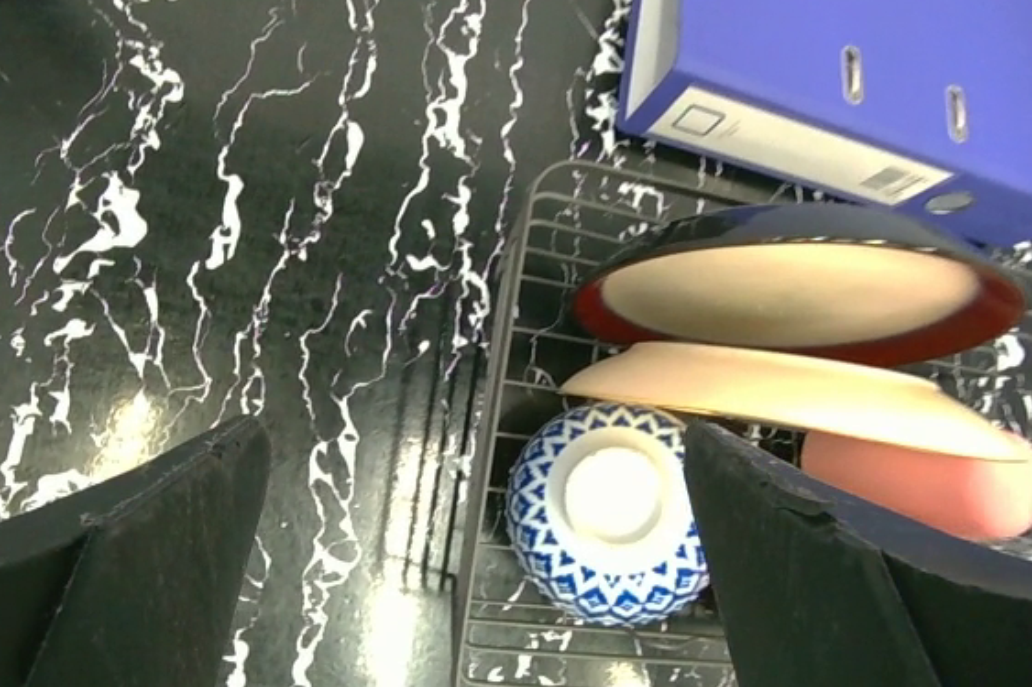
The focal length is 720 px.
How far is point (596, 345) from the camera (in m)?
0.434
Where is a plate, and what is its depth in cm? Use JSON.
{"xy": [842, 283], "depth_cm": 31.3}
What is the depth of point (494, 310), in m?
0.421
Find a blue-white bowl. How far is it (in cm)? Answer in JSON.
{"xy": [602, 530], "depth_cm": 32.5}
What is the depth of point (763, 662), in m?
0.110
